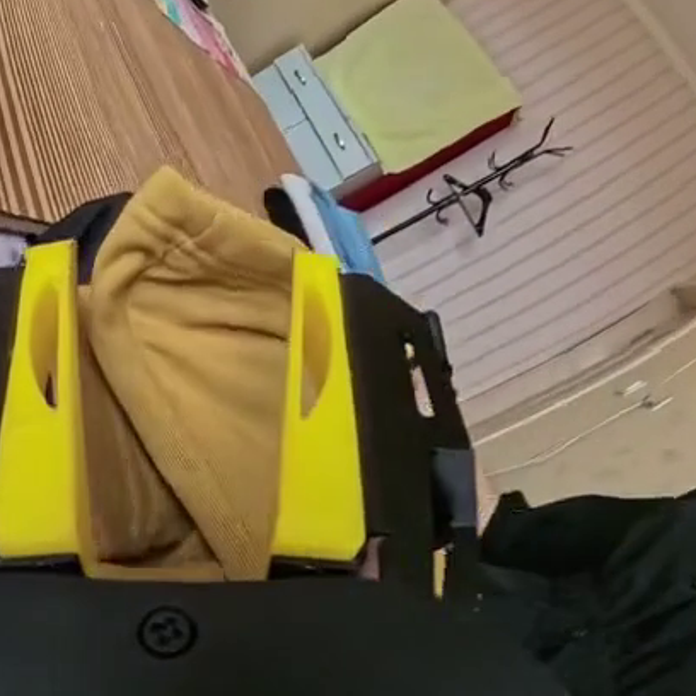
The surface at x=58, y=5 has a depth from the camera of 0.46 metres.
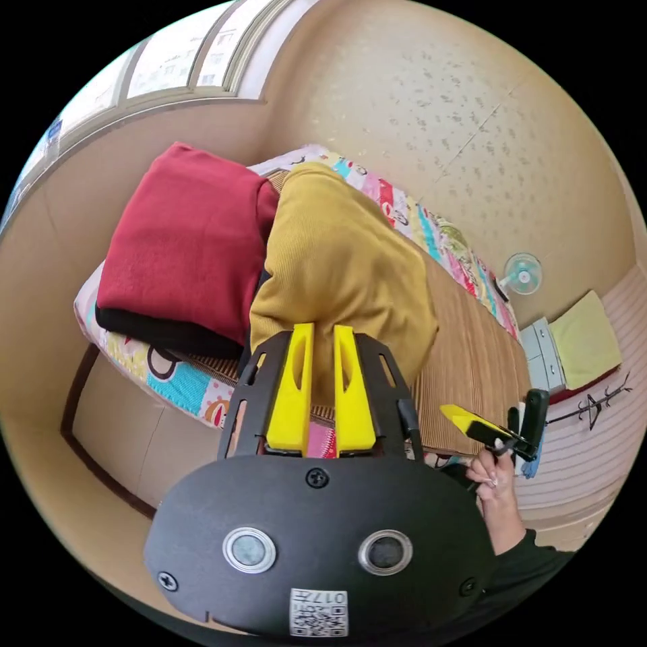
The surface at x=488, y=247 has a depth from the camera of 1.18 metres.
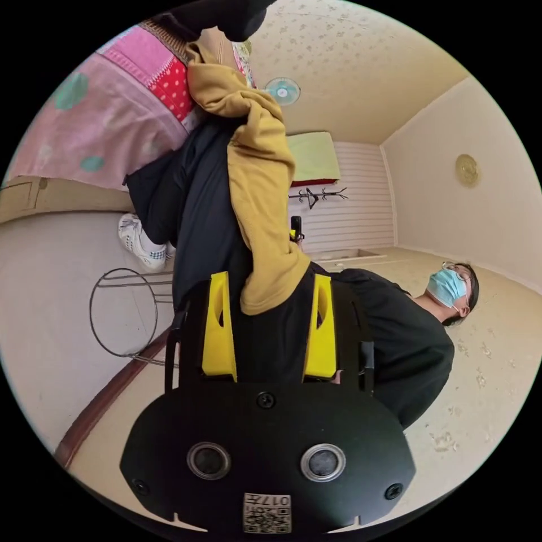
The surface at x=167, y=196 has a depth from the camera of 0.29 metres.
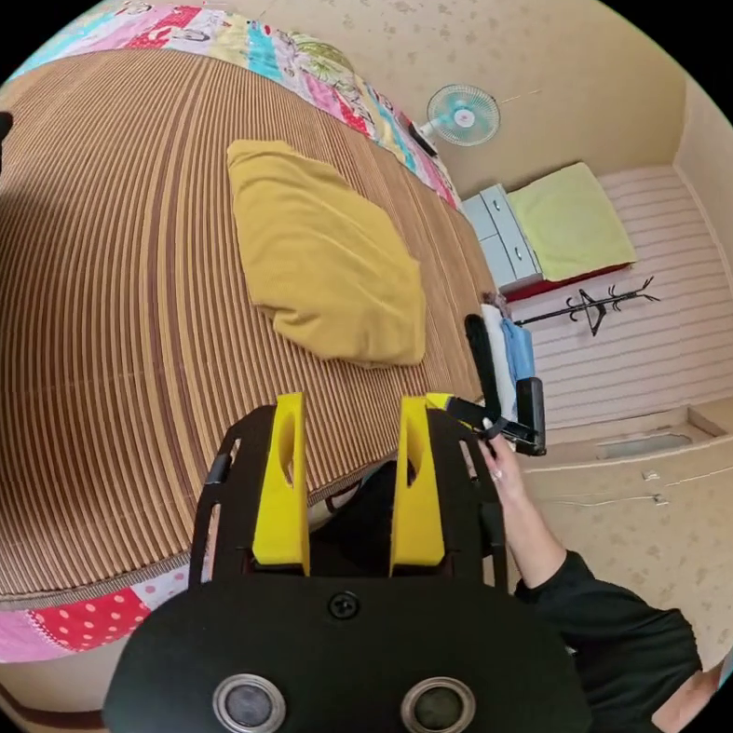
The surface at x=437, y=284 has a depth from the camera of 0.65 metres.
